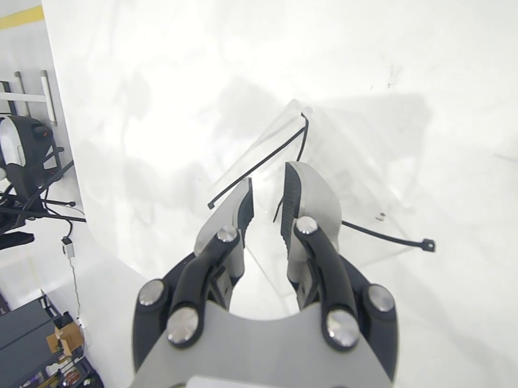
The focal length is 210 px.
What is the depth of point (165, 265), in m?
0.293
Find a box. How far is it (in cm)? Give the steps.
Location: (67, 338)
Edge pixels: (62, 327), (68, 356)
Size in the image = sqrt((68 - 62)^2 + (356 - 327)^2) = 30 px
Actual size ≈ 43.8 cm
Distance from the camera = focal length * actual size / size in the image = 210 * 43.8 / 30 = 306.6 cm
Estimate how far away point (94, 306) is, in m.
2.702
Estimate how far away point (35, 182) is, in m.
1.832
